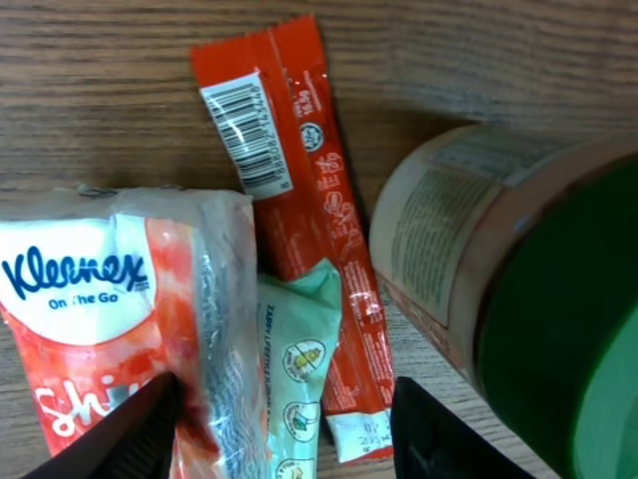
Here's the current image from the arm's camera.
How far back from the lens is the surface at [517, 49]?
13.8 cm
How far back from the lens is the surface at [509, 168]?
9.5 cm
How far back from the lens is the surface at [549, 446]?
7.5 cm
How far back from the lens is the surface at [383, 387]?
15.0 cm
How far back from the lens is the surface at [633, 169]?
7.6 cm
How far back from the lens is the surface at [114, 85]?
10.8 cm
